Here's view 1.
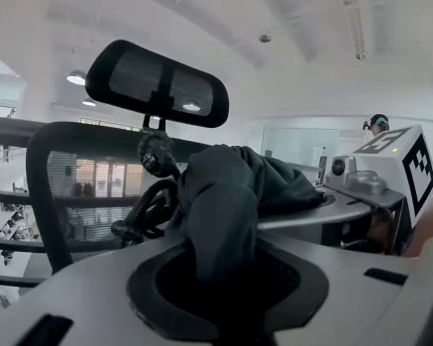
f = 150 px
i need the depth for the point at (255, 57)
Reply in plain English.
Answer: It's 10.3 feet away.
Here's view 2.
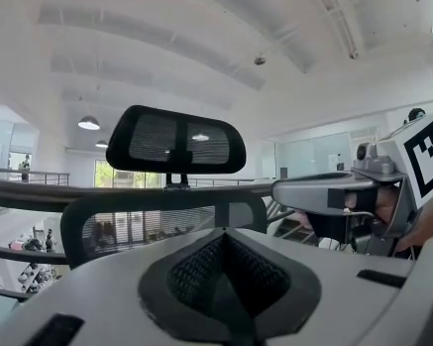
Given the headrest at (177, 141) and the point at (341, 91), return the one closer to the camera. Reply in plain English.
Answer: That would be the headrest at (177, 141).
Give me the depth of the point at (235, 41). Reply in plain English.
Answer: 7.6 feet or so.
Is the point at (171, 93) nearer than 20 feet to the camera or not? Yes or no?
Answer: Yes.
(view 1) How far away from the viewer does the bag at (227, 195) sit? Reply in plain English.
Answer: About 0.3 feet from the camera.
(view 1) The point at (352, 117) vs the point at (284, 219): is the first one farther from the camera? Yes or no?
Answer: Yes.
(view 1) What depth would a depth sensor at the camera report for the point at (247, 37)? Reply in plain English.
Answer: About 8.2 feet from the camera.
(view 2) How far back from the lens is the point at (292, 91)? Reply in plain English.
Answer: Looks like 10.4 feet.
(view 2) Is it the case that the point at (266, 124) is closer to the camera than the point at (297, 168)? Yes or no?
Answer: Yes.
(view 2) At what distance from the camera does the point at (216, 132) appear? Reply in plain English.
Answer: 1.4 feet or so.
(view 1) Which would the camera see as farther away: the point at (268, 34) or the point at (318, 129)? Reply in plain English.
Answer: The point at (318, 129), I'd say.
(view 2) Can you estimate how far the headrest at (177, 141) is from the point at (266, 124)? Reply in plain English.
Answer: Looks like 13.4 feet.
